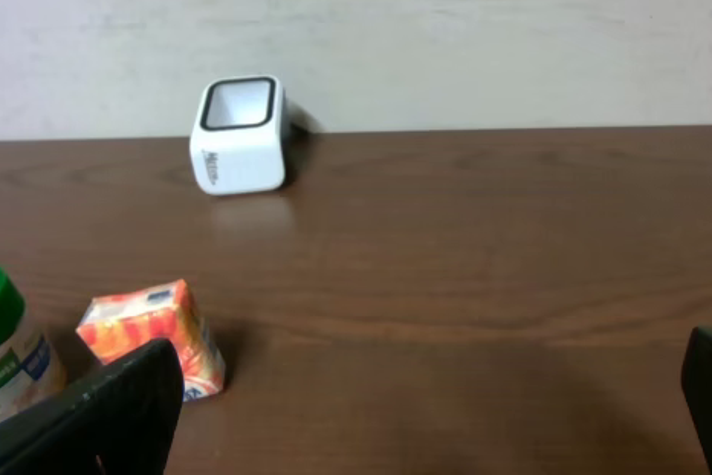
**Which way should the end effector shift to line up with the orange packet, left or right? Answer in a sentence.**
The answer is left.

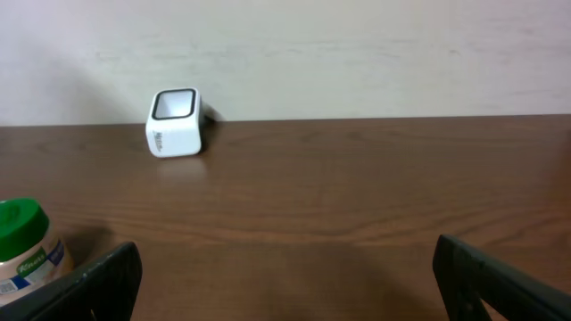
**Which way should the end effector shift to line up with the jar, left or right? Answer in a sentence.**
The answer is left.

